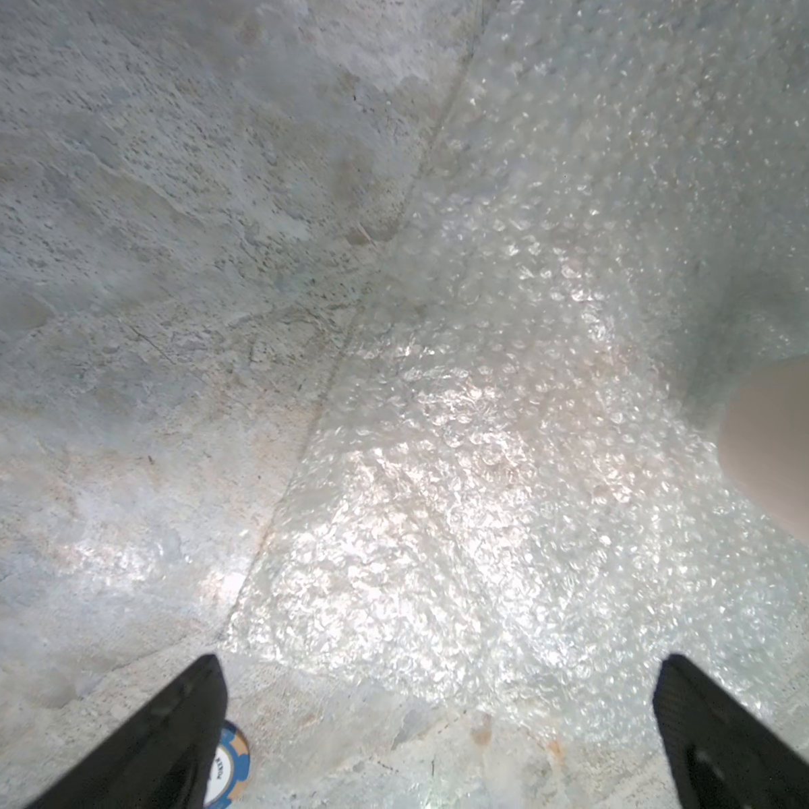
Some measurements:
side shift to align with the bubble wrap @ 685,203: right by 0.119 meters
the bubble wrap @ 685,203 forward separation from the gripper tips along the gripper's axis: 0.176 meters
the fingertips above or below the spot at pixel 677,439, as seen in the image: below
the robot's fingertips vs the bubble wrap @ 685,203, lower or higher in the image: lower
